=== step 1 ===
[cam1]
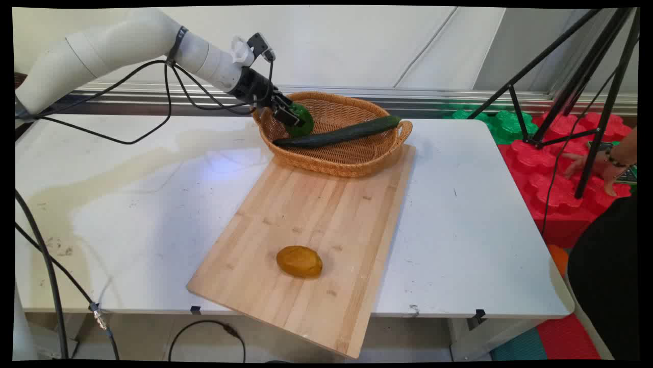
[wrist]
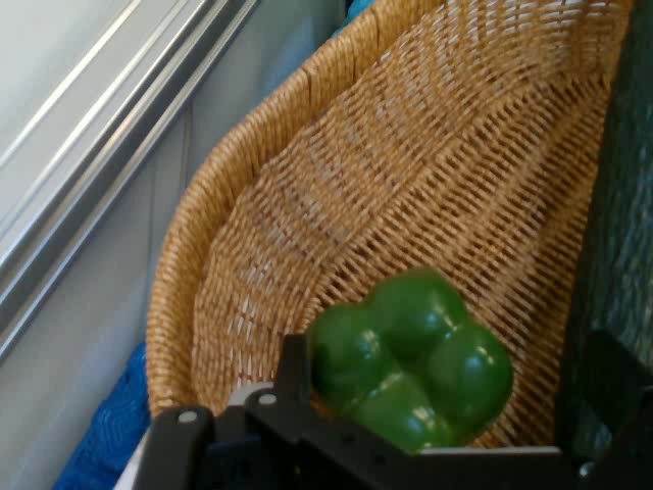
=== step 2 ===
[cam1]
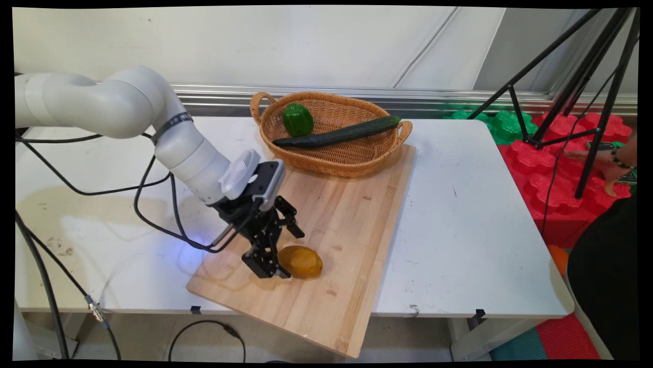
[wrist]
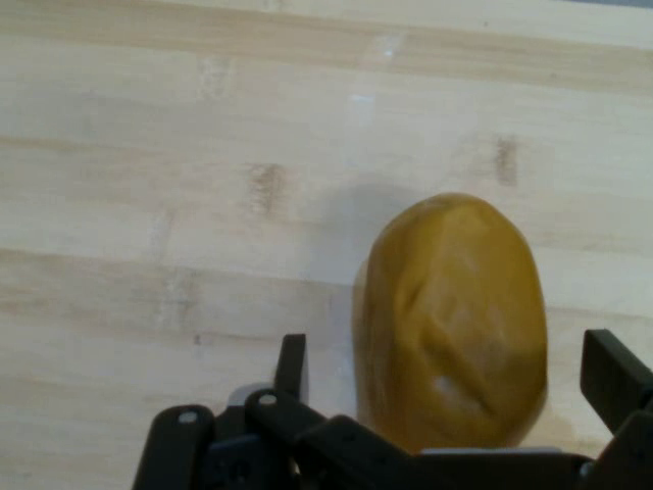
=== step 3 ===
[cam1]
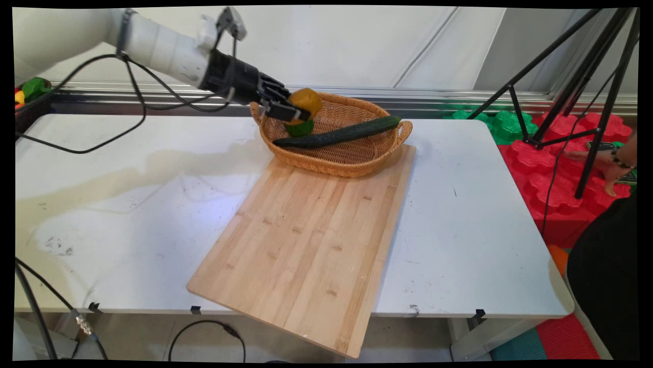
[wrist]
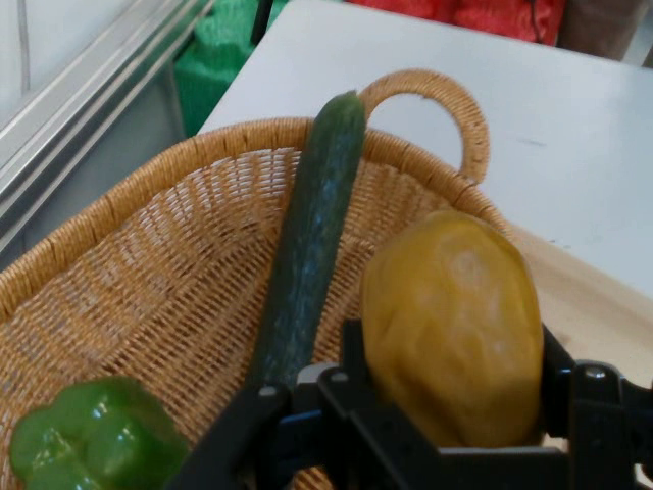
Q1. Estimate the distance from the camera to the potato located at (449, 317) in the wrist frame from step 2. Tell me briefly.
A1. 179 millimeters or so.

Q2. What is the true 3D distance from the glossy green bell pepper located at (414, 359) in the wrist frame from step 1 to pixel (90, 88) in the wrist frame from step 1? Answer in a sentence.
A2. It's about 302 millimeters.

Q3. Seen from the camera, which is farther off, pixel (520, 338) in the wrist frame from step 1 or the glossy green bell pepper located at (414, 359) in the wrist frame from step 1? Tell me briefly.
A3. Farther: pixel (520, 338) in the wrist frame from step 1

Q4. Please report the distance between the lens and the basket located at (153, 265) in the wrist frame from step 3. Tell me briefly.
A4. Maybe 417 millimeters.

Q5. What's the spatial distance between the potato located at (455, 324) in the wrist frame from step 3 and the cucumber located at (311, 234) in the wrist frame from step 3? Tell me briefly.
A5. 227 millimeters or so.

